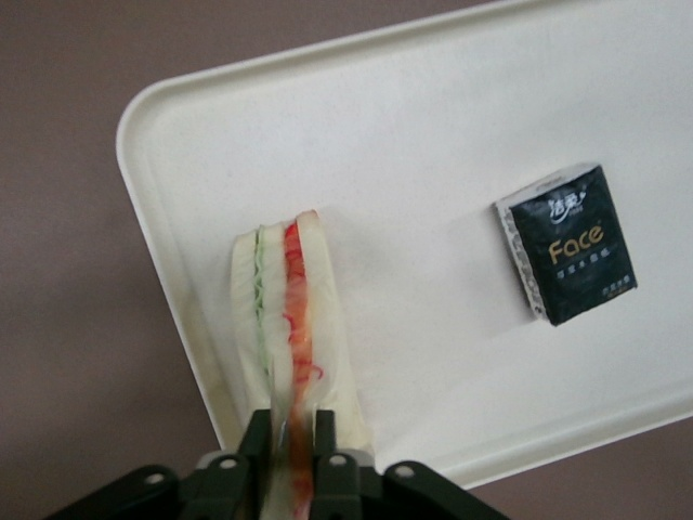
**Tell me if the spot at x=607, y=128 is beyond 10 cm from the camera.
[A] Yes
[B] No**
[A] Yes

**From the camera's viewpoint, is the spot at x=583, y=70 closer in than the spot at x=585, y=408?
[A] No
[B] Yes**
[B] Yes

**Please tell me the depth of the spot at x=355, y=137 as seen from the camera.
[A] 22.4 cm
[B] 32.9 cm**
[A] 22.4 cm

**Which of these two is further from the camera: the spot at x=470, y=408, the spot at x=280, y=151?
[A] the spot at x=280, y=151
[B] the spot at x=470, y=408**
[B] the spot at x=470, y=408

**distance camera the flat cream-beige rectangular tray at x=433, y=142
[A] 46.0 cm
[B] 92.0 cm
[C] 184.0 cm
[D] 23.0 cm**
[D] 23.0 cm

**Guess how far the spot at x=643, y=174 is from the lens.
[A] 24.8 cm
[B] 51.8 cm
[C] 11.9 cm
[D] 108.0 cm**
[A] 24.8 cm

